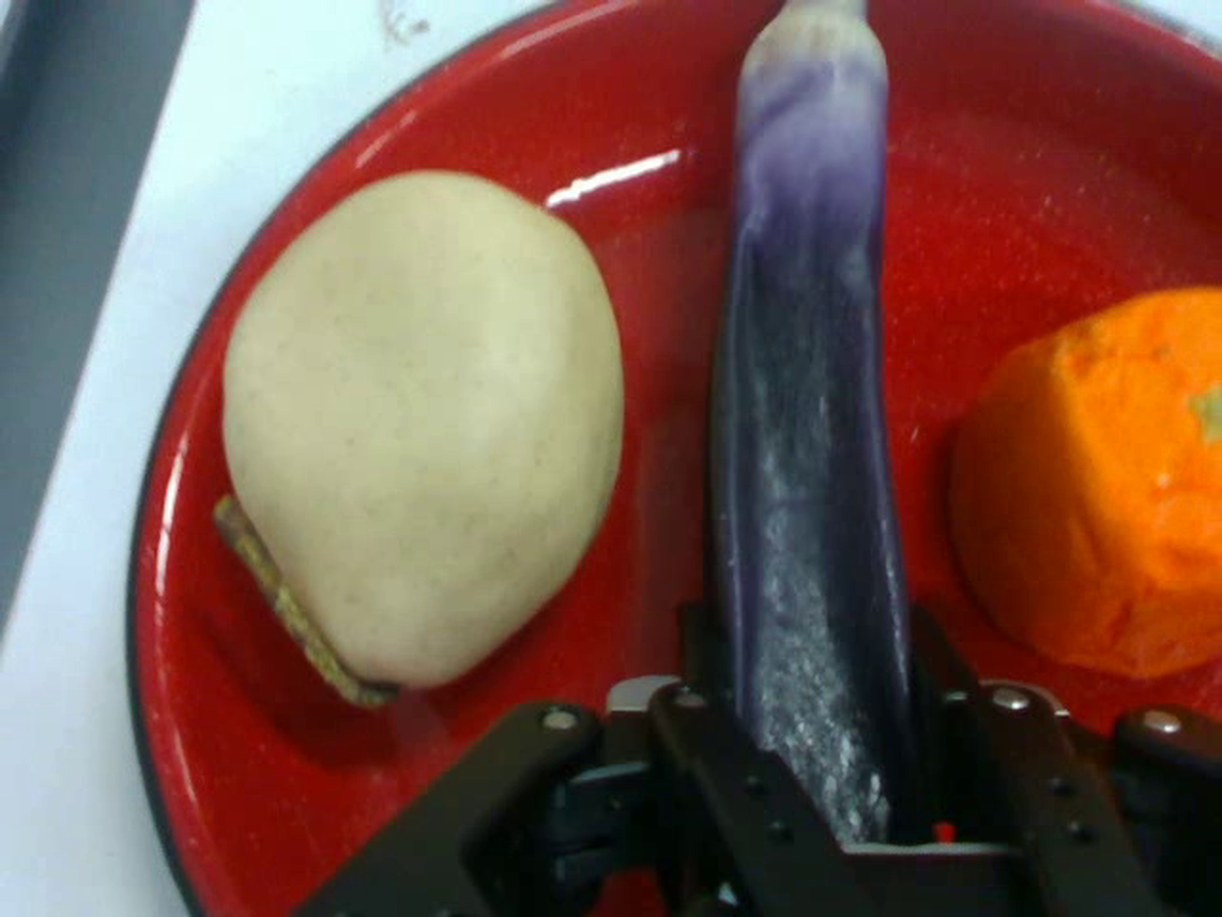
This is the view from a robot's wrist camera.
**Across, is the pale potato near (421, 423) bigger than 3 centimetres?
A. No B. Yes**
B.

**dist the orange fruit near (1098, 478) to the red plate near (631, 230)?
A. 12.2 centimetres B. 26.6 centimetres**
A.

